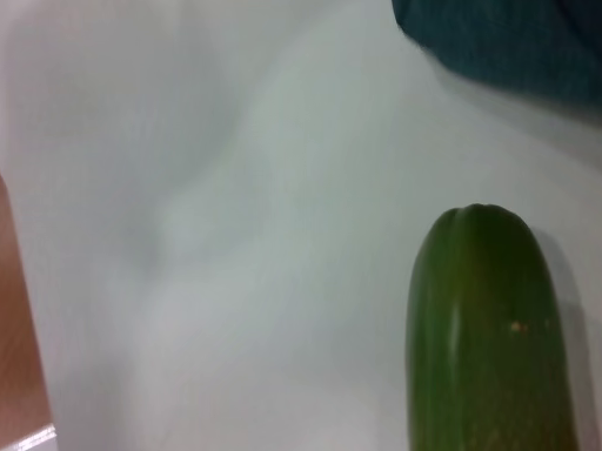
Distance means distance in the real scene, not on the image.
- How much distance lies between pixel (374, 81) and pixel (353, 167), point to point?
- 4.1 cm
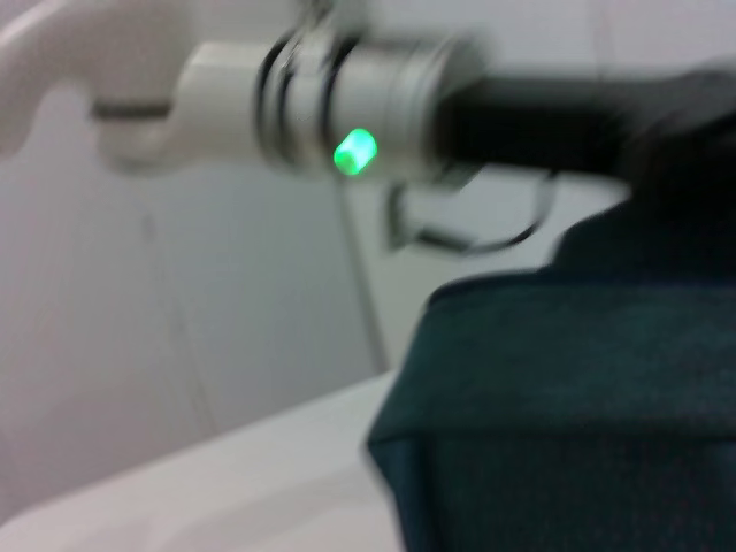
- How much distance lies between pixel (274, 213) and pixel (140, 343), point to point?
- 31.5 cm
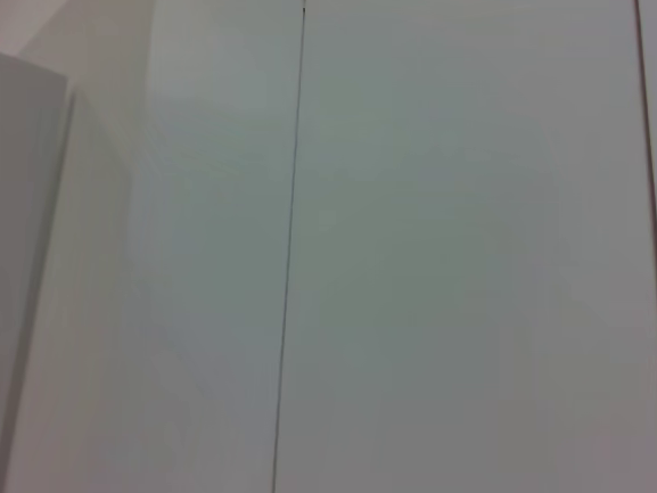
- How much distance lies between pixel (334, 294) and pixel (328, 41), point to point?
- 26.6 cm
